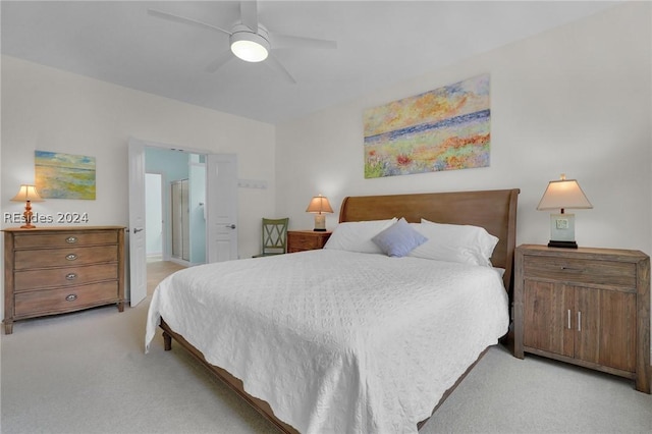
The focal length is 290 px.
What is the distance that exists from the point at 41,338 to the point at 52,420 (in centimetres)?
146

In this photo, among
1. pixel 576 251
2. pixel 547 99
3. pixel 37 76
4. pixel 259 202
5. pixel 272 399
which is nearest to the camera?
pixel 272 399

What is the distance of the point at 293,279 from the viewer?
179 cm

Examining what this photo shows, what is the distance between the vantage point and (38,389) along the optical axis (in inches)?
70.9

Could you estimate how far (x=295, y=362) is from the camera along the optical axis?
45.2 inches

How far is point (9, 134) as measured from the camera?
3.00 m

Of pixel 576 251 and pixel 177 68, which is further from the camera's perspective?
pixel 177 68

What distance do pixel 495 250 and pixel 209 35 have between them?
328cm

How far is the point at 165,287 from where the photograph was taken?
2.13m

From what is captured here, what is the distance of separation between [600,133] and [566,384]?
6.29ft

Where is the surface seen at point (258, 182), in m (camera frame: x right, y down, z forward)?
(-1.19, -0.60, 5.09)

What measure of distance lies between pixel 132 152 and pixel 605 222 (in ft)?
15.9

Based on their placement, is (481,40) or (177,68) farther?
(177,68)

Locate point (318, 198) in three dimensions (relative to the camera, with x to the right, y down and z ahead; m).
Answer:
(-0.11, -0.27, 4.12)

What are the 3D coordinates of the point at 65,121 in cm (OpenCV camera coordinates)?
(-299, -109, 332)

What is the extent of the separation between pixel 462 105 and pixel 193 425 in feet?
11.3

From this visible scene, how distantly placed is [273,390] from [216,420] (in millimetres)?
592

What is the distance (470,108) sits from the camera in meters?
2.98

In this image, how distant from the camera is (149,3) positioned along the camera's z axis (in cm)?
222

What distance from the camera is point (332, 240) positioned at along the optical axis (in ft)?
11.1

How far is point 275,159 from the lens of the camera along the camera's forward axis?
5.32 metres

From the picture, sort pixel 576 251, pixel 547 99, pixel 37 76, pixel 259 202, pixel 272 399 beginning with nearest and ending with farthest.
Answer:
1. pixel 272 399
2. pixel 576 251
3. pixel 547 99
4. pixel 37 76
5. pixel 259 202

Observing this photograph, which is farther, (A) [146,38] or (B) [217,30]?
(A) [146,38]
